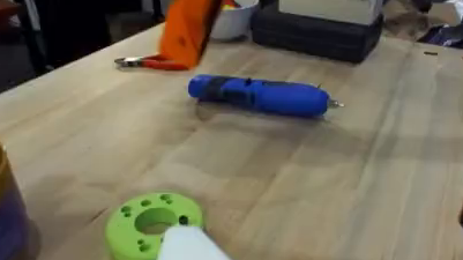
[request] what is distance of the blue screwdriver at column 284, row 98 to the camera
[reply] 0.583m.
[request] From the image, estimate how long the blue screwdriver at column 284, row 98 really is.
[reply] 0.229m.
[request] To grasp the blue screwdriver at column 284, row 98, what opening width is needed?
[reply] 0.042m.
